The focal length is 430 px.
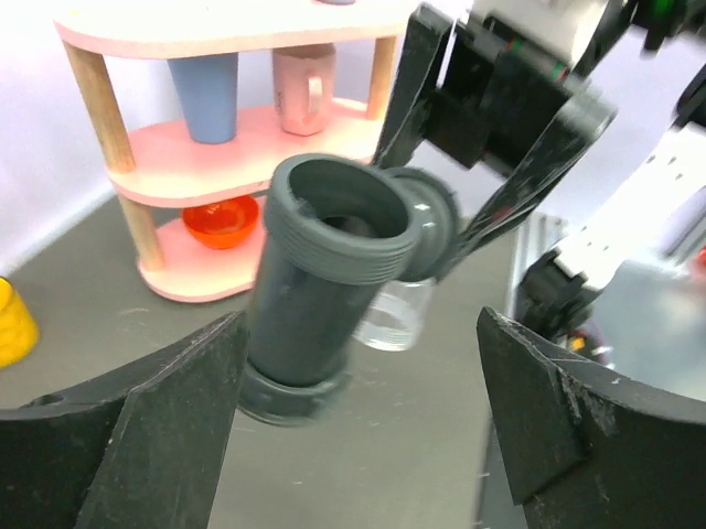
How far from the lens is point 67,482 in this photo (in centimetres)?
6.0

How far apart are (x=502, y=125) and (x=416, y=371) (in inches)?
16.13

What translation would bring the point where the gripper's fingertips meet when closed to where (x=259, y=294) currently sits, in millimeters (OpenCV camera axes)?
(-40, -7, 21)

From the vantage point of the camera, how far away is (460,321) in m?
0.65

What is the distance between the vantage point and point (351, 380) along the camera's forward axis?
0.56 meters

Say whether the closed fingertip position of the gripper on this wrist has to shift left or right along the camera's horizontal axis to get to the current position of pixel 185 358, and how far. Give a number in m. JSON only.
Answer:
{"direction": "left", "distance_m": 0.041}

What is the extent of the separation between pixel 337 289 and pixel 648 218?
0.47 metres

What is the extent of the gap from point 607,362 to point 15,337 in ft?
2.57

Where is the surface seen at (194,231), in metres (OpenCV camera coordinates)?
(-0.231, -0.047, 0.605)

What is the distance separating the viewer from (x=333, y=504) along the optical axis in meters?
0.46

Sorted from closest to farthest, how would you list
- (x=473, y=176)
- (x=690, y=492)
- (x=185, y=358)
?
1. (x=690, y=492)
2. (x=185, y=358)
3. (x=473, y=176)

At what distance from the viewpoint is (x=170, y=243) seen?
0.66 meters

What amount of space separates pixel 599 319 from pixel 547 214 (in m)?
0.27

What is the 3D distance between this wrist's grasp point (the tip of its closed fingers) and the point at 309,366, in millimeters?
44

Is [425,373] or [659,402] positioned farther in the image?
[425,373]

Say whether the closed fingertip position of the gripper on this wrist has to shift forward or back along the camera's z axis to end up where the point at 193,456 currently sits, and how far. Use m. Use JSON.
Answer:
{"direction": "back", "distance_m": 0.046}

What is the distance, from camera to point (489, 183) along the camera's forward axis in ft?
2.65

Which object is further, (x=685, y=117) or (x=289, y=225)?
(x=685, y=117)

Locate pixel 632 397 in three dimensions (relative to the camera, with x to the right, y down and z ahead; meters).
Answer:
(0.050, 0.024, 0.078)

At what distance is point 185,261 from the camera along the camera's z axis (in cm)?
63.9

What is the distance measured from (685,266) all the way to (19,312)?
105.3 cm

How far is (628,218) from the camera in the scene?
487 millimetres

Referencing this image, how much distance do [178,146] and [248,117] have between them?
4.62 inches

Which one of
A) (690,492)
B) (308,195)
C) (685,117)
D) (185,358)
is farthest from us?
(685,117)

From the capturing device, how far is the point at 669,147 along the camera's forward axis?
0.46m

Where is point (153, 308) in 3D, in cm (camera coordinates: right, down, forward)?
(-29.1, 6.1, 60.9)

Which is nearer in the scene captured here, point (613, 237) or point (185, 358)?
point (185, 358)
